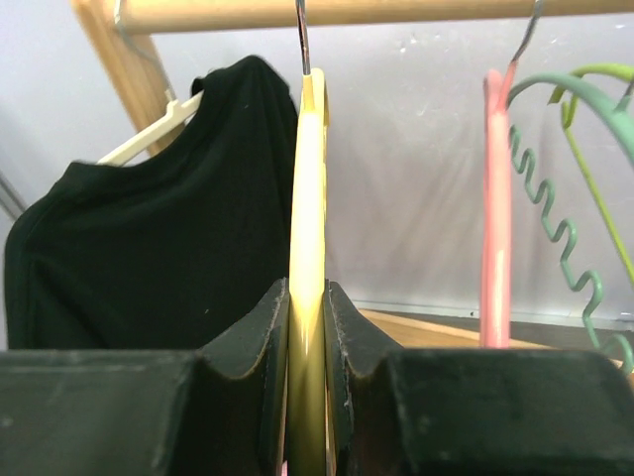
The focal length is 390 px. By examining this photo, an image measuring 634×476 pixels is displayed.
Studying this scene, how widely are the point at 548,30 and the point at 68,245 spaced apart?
0.491 meters

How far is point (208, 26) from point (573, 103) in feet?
1.386

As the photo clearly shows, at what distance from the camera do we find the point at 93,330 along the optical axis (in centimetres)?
25.5

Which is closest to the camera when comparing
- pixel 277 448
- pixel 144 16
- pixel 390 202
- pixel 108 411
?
pixel 108 411

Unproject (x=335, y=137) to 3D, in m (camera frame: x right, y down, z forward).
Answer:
(0.033, -0.148, 0.547)

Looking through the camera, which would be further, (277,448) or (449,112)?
(449,112)

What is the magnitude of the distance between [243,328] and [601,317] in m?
0.793

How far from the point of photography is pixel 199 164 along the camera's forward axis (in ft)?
1.120

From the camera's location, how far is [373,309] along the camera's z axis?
2.522 ft

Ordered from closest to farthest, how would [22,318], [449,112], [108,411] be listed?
[108,411]
[22,318]
[449,112]

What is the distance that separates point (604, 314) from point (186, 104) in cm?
74.8

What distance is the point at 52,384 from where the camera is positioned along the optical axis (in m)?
0.032

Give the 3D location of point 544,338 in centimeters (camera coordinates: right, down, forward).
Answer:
(39.9, 16.5, 66.2)

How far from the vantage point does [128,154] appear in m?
0.276

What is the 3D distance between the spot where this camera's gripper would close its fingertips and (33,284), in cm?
17.4

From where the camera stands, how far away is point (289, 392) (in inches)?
4.29

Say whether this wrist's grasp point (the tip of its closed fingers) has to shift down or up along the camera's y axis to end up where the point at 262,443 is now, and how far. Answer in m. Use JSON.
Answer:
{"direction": "down", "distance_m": 0.017}

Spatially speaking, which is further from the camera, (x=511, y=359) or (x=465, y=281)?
(x=465, y=281)

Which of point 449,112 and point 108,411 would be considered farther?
point 449,112

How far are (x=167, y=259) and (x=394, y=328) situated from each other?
458 millimetres

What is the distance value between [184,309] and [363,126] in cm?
34.1

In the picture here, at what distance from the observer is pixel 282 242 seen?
0.484m

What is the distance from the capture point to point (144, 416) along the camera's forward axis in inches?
1.21

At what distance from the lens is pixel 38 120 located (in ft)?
2.051

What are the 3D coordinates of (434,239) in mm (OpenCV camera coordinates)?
(201, -5, 636)

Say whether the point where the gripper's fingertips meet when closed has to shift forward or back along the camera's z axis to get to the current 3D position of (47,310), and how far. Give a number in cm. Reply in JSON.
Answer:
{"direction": "forward", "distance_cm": 8.0}

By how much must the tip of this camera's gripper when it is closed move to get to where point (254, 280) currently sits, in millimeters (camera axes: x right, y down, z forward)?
(-62, 24, 283)
